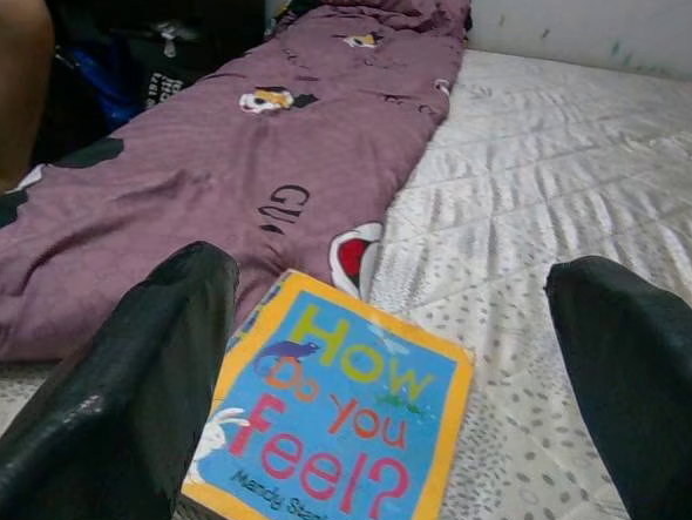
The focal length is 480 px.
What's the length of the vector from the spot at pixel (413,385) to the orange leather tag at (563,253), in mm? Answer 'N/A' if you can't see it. N/A
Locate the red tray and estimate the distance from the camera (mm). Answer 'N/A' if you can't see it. N/A
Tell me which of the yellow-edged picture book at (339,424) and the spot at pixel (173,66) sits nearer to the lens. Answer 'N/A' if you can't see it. the yellow-edged picture book at (339,424)
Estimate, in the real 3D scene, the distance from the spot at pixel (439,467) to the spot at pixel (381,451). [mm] 37 mm
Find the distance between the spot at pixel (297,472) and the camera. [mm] 276 mm
